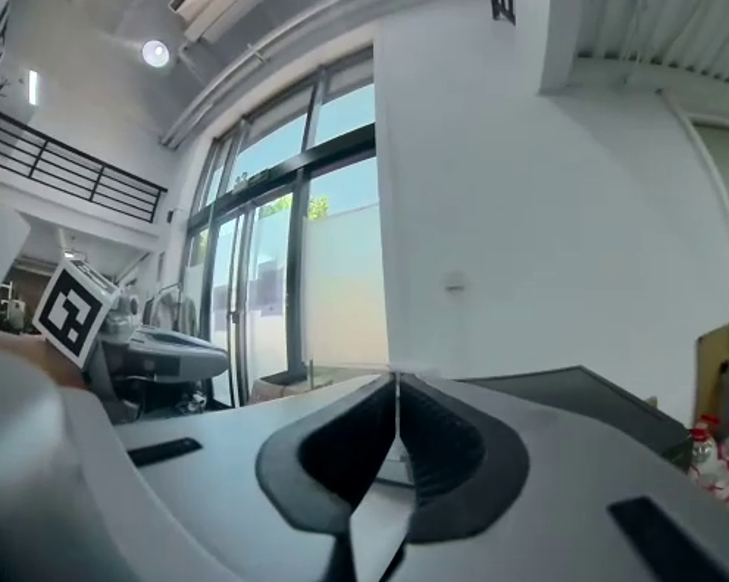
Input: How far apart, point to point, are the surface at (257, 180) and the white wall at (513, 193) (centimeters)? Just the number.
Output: 272.8
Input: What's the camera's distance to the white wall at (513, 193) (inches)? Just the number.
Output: 37.1
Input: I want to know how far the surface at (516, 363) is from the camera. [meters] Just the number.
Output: 0.898
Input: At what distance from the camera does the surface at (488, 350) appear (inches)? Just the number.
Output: 38.1
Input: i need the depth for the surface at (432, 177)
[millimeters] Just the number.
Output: 1163
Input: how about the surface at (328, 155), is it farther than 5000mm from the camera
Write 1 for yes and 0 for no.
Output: 0
